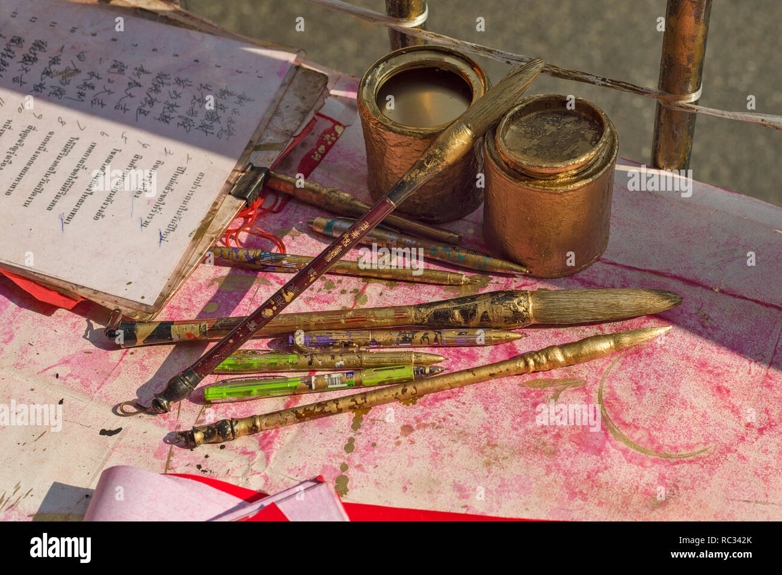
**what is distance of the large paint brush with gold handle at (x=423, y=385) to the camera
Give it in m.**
Around 0.691 meters

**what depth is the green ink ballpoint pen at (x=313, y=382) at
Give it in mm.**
Around 697 millimeters

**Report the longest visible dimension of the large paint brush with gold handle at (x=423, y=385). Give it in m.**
Around 0.284 meters

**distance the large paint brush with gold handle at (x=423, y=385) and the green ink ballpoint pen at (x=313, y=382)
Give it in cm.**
Around 6.3 centimeters

